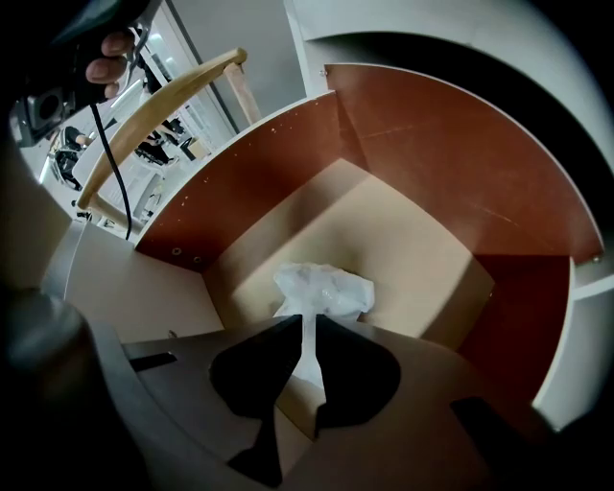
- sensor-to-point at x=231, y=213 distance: 6.1 in
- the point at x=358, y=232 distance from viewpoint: 6.1 in
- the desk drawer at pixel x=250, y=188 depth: 5.9 in
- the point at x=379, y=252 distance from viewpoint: 5.6 in
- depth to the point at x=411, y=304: 4.6 in
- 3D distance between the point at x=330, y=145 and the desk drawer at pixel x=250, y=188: 4.7 in
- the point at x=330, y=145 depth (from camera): 6.8 in
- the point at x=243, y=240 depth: 7.3 in
